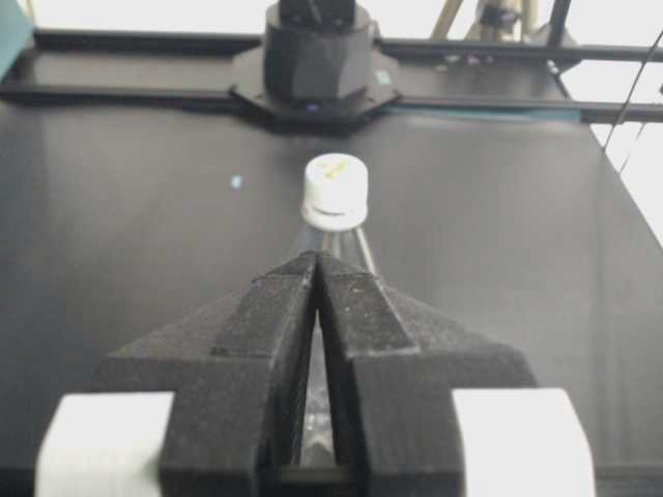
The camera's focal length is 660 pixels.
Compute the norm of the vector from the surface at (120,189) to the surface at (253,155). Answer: I get 13.4 cm.
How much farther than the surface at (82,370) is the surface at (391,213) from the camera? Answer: Close to 14.2 cm.
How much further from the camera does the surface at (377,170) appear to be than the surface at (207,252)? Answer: Looks like 10.6 cm.
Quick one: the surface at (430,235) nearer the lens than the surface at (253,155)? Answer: Yes
